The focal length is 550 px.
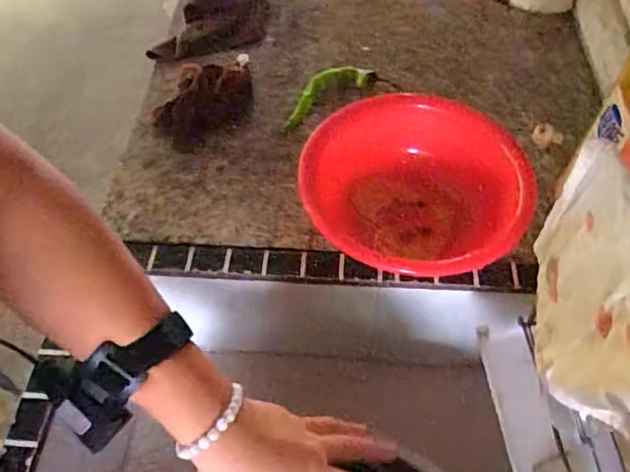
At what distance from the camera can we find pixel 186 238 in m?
0.602

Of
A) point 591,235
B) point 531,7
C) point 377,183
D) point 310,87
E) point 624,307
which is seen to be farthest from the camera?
point 531,7

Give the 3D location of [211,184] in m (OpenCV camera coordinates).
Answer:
(-0.121, -0.060, 0.644)

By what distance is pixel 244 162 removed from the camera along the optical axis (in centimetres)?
66.8

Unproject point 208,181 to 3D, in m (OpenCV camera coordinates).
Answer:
(-0.124, -0.063, 0.645)

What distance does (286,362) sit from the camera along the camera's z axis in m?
0.753

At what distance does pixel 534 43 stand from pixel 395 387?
1.683 feet

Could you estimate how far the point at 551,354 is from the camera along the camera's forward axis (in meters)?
0.350

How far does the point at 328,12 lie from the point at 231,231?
41.0cm

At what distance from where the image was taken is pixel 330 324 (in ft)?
2.135

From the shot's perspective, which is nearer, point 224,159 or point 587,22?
point 224,159

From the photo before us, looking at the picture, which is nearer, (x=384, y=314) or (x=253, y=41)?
(x=384, y=314)

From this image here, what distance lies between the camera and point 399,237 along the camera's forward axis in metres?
0.614

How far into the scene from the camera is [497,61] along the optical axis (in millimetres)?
763

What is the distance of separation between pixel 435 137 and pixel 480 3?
0.316 meters

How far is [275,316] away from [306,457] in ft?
0.901

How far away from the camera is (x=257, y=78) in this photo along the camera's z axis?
0.734 metres

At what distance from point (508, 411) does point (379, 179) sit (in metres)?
0.277

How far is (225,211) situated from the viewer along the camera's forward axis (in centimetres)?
62.5

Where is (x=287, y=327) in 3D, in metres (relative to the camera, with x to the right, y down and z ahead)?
(-0.033, 0.110, 0.659)

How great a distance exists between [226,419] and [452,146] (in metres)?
0.404

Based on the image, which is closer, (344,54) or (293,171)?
(293,171)

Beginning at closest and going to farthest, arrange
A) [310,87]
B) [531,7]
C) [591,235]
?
[591,235]
[310,87]
[531,7]
